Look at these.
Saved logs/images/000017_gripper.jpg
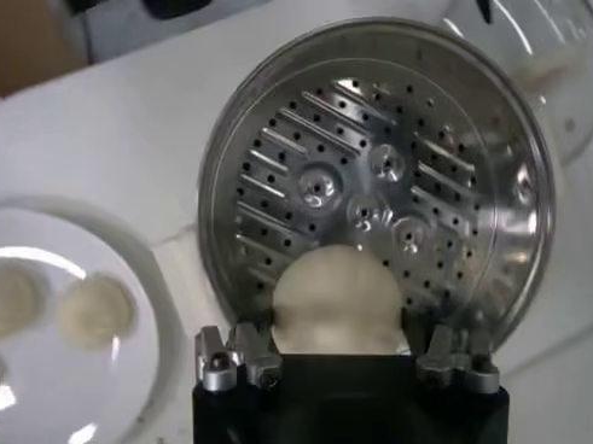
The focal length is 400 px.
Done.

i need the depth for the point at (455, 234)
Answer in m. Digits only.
0.392
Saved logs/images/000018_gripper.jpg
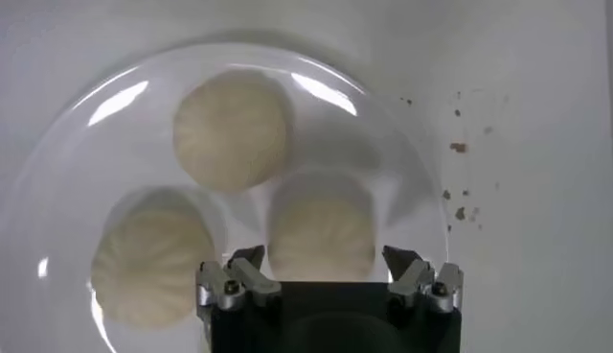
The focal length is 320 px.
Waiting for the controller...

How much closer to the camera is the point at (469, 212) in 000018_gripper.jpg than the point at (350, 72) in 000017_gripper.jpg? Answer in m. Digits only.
0.102
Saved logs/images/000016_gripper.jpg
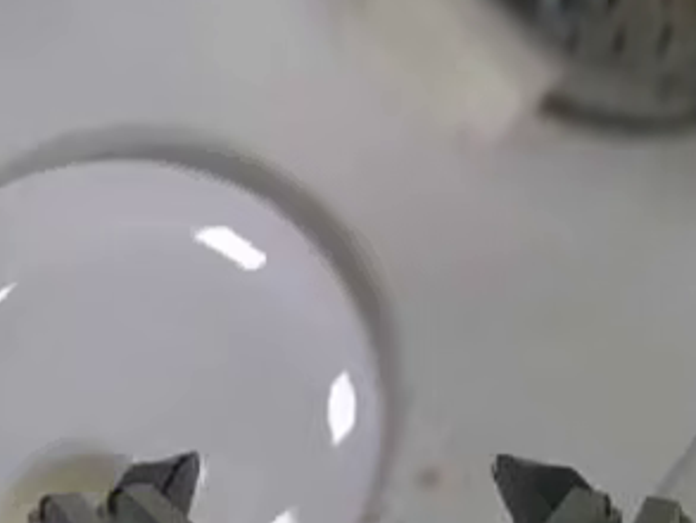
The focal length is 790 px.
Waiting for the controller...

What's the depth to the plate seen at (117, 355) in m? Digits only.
0.475
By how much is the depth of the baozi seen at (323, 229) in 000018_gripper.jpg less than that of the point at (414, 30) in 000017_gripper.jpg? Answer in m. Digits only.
0.053
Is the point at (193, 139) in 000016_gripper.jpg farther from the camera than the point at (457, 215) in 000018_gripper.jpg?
yes
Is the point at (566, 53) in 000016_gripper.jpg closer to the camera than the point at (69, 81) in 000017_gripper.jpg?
yes
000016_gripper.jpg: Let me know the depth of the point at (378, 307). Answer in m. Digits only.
0.517
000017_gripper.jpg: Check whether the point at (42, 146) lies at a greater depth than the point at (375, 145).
yes
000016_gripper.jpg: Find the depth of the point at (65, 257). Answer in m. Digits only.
0.465
